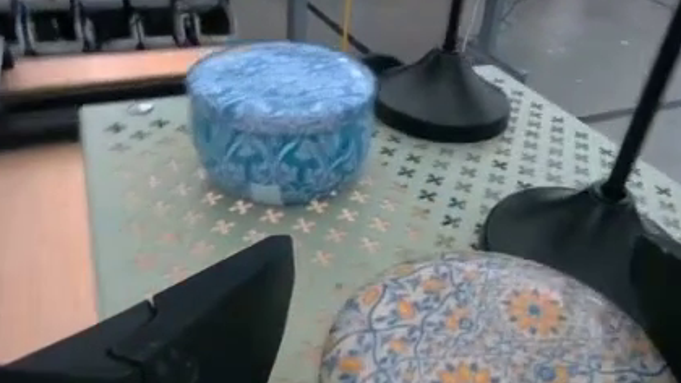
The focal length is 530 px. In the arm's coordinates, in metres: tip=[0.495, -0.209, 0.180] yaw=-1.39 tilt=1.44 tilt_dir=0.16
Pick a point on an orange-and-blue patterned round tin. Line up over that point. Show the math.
Orange-and-blue patterned round tin: at (496, 348)
Going straight down, the gripper lands at: (440, 378)
Gap right in the picture ≈ 0.003 m
Gap up in the picture ≈ -0.026 m (measured in the arm's xy plane; from this camera angle, the point appears above the landing spot)
Picture right, in the arm's axes = (cos(yaw), sin(yaw)) = (cos(-1.39), sin(-1.39)) = (0.180, -0.984)
Picture up, in the arm's axes = (-sin(yaw), cos(yaw)) = (0.984, 0.180)
Move = gap right * picture right + gap up * picture up = 0.003 * (0.180, -0.984) + (-0.026) * (0.984, 0.180) = (-0.025, -0.008) m
Goal = tip + move = (0.495, -0.209) + (-0.025, -0.008) = (0.470, -0.217) m
Length of the move = sqrt((-0.025)^2 + (-0.008)^2) = 0.026 m
Lined up to begin with (within 0.02 m)? 0.026 >= 0.02, so no
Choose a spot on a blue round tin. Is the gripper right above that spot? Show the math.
Blue round tin: at (278, 114)
Going straight down, the gripper lands at: (440, 378)
Gap right in the picture ≈ -0.050 m
Gap up in the picture ≈ 0.058 m
Picture right, in the arm's axes = (cos(yaw), sin(yaw)) = (cos(-1.39), sin(-1.39)) = (0.180, -0.984)
Picture up, in the arm's axes = (-sin(yaw), cos(yaw)) = (0.984, 0.180)
Move = gap right * picture right + gap up * picture up = -0.050 * (0.180, -0.984) + 0.058 * (0.984, 0.180) = (0.048, 0.060) m
Goal = tip + move = (0.495, -0.209) + (0.048, 0.060) = (0.543, -0.149) m
Length of the move = sqrt(0.048^2 + 0.060^2) = 0.077 m
Lined up (within 0.02 m)? 0.077 >= 0.02, so no
